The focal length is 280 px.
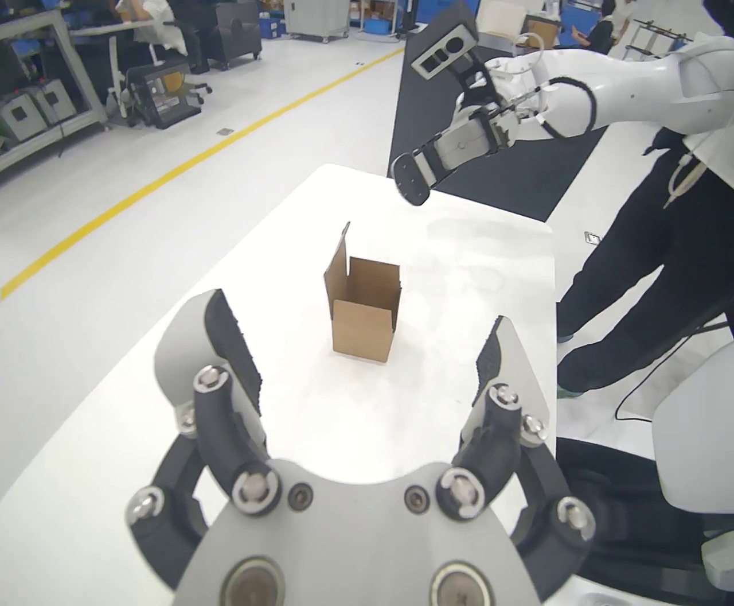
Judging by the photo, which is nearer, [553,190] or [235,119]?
[553,190]

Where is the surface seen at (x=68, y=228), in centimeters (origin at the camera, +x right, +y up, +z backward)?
(-169.7, 46.0, -148.6)

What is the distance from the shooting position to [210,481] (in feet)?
1.001

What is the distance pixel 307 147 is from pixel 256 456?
100.19 inches

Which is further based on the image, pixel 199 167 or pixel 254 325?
pixel 199 167

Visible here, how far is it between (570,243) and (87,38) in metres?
3.907

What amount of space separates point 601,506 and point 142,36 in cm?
399.2

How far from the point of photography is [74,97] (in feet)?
6.581

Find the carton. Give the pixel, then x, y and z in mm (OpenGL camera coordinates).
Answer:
(367,338), at (13, -43, -368)

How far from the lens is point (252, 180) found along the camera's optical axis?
1.861 m

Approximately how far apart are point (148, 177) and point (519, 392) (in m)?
2.490

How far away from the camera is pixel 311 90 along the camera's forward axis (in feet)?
9.922

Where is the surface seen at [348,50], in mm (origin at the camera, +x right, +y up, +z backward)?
(-164, 4291, -4381)

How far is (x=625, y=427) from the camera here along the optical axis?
100.9 centimetres

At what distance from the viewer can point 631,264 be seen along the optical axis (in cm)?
74.2

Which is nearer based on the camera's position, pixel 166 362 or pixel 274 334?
pixel 166 362

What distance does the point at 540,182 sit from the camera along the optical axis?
1.048 metres

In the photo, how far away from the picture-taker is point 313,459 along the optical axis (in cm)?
32.6
